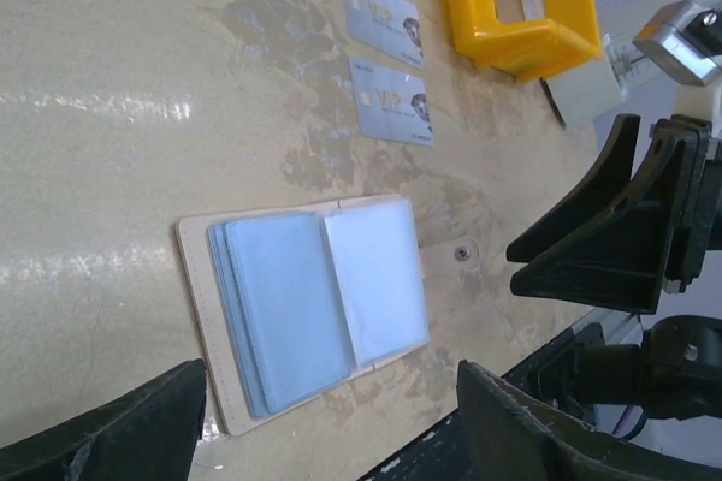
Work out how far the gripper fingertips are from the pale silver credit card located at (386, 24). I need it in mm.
296 mm from the fingertips.

